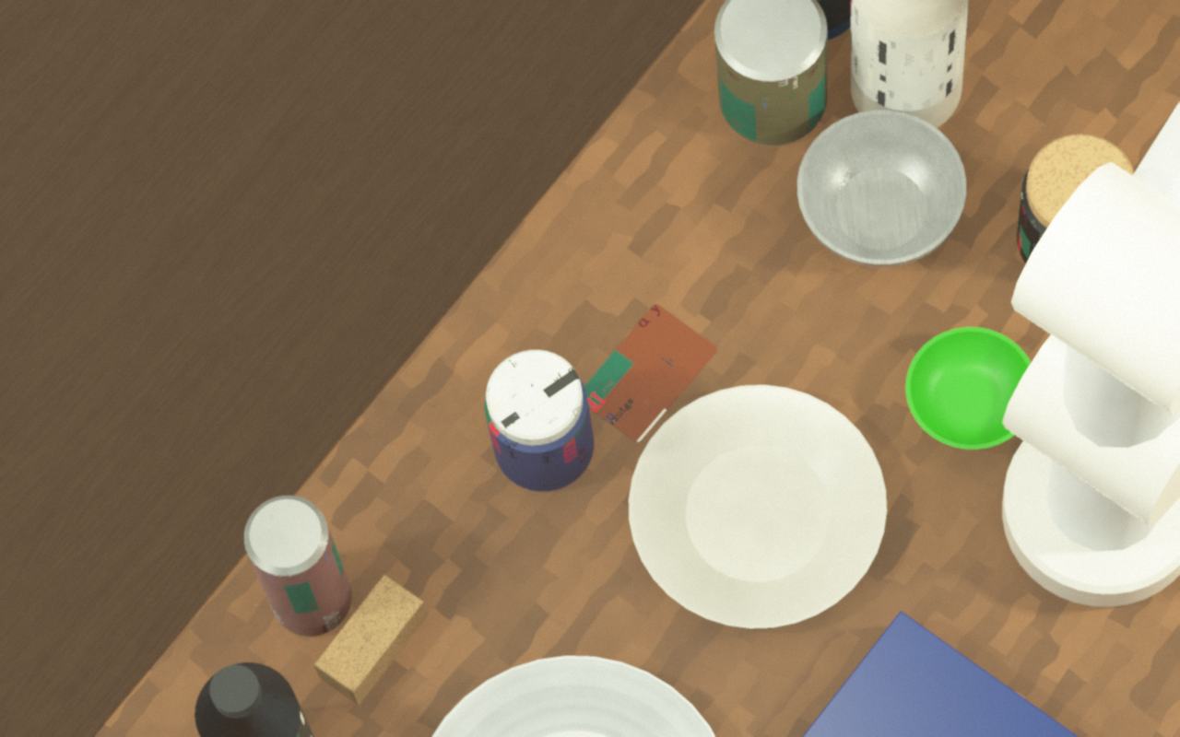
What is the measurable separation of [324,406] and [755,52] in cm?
104.1

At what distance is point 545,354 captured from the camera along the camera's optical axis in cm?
247.5

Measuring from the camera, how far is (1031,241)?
2.539m

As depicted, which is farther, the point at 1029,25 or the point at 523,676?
the point at 1029,25

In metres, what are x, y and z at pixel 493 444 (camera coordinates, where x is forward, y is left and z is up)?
(2.512, 0.063, -0.049)

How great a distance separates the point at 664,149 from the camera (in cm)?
263.3

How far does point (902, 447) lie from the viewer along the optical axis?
254.4cm

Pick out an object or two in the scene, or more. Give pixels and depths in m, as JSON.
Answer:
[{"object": "bottle", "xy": [249, 705], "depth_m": 2.335}, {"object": "box", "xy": [371, 639], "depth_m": 2.485}]

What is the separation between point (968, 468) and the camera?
253.6cm

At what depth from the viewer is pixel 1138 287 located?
6.901ft

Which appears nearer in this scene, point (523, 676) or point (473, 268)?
point (523, 676)

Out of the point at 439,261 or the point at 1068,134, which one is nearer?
the point at 1068,134

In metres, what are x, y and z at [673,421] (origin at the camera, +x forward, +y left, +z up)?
(2.539, -0.055, -0.035)

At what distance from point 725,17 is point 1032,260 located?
47.9 centimetres

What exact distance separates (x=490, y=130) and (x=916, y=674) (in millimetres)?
1231

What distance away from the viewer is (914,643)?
2.463 m

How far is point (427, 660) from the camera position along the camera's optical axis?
2.510 m

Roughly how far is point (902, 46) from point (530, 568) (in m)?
0.418
